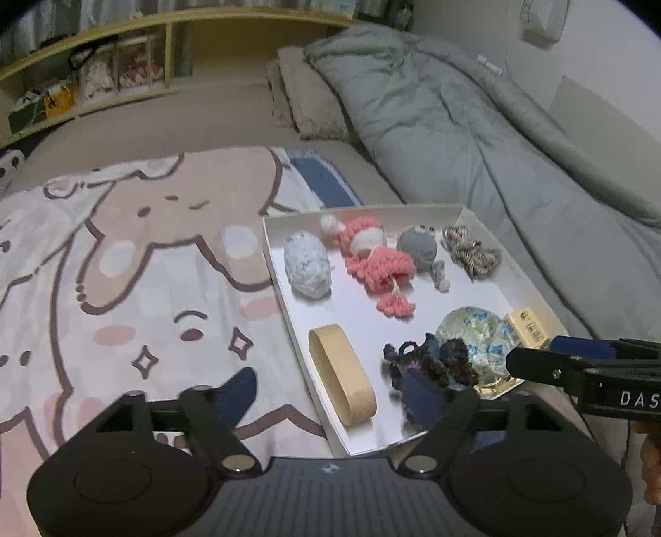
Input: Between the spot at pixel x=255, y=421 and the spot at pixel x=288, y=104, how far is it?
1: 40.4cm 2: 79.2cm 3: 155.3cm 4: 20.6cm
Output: 2
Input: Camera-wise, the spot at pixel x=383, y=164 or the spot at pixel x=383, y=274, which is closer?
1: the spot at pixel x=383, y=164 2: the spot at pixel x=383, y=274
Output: 2
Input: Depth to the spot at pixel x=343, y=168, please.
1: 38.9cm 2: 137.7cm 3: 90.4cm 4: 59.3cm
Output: 4
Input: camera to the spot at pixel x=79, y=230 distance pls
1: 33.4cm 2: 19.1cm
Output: 1
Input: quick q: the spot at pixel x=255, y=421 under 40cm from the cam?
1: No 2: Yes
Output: 2
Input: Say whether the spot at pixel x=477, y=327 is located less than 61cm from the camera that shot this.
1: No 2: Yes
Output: 2
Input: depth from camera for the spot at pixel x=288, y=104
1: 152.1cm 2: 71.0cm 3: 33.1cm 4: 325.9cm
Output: 2
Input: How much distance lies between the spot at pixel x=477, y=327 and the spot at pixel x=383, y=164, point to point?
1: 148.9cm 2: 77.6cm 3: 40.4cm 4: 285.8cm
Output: 3
